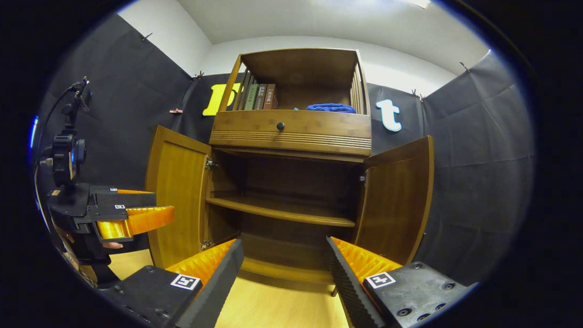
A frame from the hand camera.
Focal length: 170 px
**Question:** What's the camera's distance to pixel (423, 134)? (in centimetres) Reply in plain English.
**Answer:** It's about 97.7 centimeters away.

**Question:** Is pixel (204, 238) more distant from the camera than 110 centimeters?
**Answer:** Nope.

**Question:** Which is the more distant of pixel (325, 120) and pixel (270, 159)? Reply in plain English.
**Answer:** Pixel (270, 159), it's more distant.

